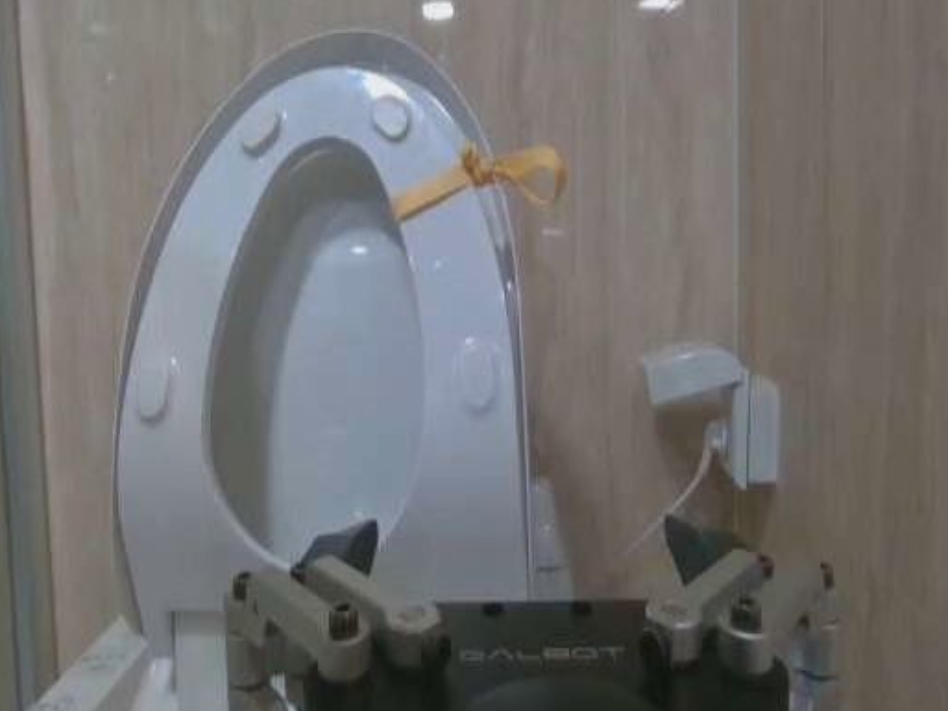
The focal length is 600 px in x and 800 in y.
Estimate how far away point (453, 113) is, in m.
0.60
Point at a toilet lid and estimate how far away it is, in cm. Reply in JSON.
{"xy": [320, 359], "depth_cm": 60.7}
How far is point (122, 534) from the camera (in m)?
0.54
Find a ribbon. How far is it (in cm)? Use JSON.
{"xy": [514, 168], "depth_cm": 54.3}
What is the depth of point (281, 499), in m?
0.59
